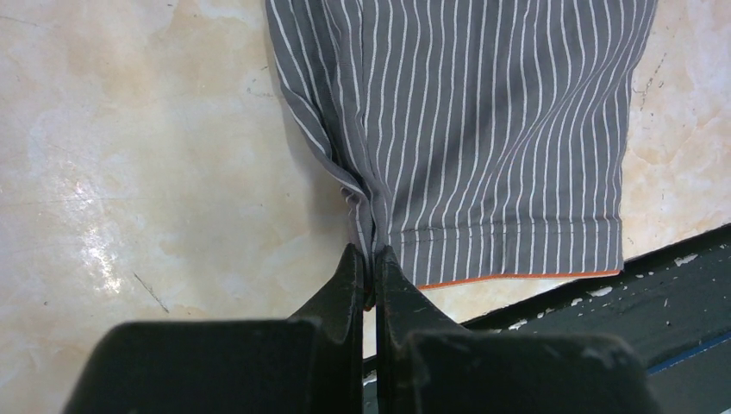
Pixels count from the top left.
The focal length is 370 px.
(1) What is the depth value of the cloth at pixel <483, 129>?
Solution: approx. 16.7 centimetres
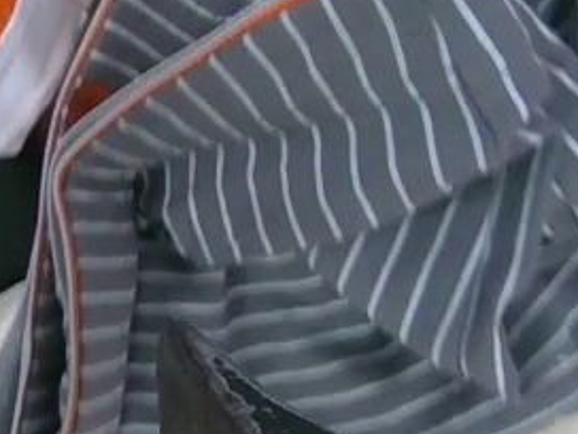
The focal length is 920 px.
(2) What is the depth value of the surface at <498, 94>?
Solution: approx. 14.7 centimetres
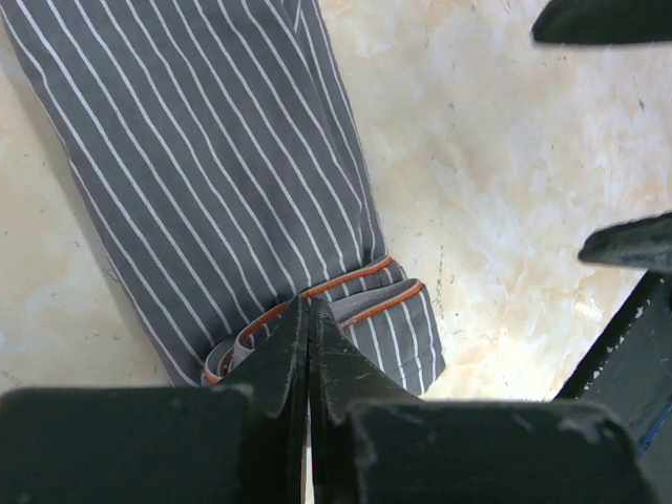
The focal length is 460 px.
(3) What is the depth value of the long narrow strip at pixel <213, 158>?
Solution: approx. 14.1 centimetres
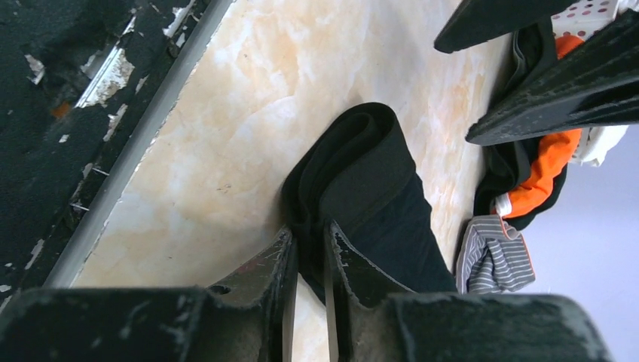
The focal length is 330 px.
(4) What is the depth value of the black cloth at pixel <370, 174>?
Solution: approx. 15.9 centimetres
